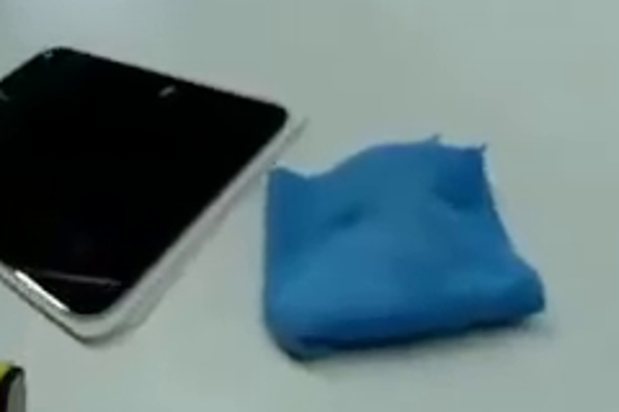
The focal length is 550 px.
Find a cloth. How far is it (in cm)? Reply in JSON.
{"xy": [393, 245], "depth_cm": 19.5}
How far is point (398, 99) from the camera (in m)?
0.305
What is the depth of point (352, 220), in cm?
21.5
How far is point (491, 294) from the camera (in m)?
0.174
